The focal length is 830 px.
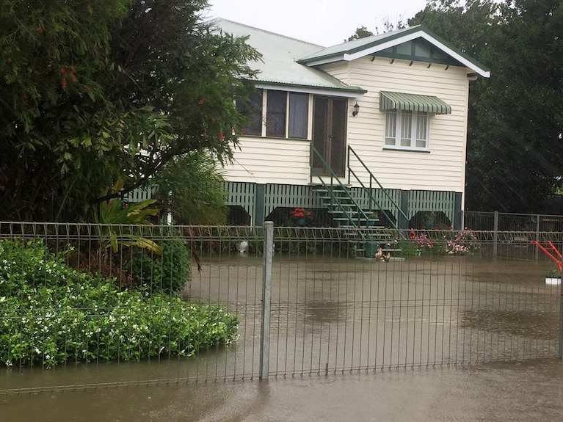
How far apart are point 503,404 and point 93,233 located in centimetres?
516

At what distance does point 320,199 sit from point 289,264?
50.6 feet

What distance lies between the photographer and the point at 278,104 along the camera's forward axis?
2321 centimetres

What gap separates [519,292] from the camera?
10245 mm

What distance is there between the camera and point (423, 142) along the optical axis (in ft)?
85.4

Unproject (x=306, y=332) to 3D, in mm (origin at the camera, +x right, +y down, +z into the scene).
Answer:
(291, 1413, 9731)

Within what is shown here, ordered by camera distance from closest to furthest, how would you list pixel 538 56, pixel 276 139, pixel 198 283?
1. pixel 198 283
2. pixel 276 139
3. pixel 538 56

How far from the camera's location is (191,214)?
1191 cm

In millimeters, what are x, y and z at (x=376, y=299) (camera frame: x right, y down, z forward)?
(1373, 1277, 12085)

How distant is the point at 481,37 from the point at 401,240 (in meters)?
31.7

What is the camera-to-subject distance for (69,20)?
8.98m

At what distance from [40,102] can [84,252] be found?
6.25 ft

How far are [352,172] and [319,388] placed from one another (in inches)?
671

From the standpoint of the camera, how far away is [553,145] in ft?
100

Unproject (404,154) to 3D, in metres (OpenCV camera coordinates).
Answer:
(3.76, -1.72, 25.38)

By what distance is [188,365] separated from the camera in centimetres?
792

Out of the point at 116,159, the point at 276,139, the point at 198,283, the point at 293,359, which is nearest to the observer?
the point at 293,359

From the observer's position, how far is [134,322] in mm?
7760

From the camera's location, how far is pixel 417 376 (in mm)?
7933

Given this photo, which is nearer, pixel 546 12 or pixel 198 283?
pixel 198 283

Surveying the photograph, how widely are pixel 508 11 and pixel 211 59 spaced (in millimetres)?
22649

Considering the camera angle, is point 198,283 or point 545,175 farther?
point 545,175

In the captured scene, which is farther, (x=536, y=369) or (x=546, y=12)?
(x=546, y=12)
